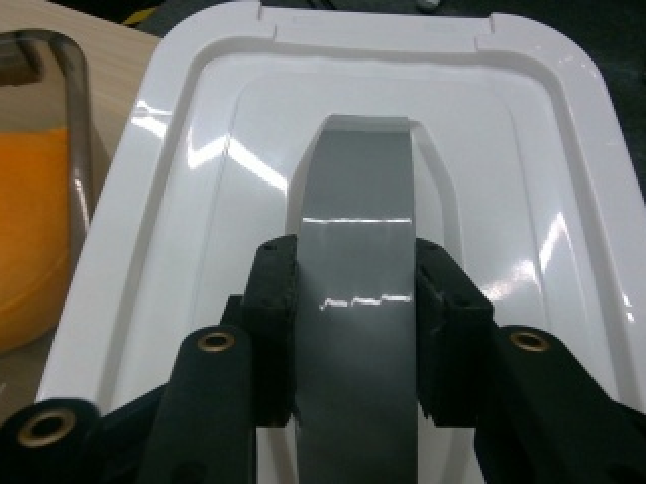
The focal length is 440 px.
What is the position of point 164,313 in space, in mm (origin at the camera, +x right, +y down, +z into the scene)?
(-43, 19, 116)

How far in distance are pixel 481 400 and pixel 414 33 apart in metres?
0.151

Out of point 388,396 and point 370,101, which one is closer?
point 388,396

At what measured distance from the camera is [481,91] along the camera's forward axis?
17.2 centimetres

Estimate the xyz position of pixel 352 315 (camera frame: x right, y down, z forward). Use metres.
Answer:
(0.006, 0.014, 0.084)

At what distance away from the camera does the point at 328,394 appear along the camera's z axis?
0.082 meters

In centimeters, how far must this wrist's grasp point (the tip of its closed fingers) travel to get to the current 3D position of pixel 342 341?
3.1

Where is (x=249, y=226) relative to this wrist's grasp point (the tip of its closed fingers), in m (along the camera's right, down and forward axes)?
(-0.028, -0.013, 0.022)

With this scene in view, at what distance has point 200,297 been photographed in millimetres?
119

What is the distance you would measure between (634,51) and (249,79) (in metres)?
1.720

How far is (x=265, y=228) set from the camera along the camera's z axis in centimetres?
13.4

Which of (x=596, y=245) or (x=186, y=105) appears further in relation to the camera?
(x=186, y=105)

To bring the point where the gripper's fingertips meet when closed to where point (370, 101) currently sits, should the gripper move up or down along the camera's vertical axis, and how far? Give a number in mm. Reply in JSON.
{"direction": "up", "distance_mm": 62}

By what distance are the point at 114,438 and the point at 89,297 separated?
2.45 inches

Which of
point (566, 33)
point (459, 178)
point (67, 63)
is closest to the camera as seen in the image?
point (459, 178)

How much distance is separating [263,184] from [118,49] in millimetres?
383

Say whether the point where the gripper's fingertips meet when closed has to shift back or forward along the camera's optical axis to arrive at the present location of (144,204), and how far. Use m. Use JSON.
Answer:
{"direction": "forward", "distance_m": 0.018}

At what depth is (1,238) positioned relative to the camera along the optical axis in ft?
0.703

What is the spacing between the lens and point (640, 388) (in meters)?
0.102

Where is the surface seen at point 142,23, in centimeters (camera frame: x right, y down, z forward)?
(-60.6, -73.5, 144.0)

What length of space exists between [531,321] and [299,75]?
120 millimetres

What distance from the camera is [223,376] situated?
0.061 m

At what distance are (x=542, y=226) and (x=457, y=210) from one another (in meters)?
0.027

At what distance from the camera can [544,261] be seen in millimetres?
134

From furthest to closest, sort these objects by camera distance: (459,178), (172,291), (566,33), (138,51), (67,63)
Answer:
(566,33), (138,51), (67,63), (459,178), (172,291)

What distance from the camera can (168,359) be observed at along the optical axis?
0.108 meters

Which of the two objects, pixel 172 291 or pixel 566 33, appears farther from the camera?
pixel 566 33
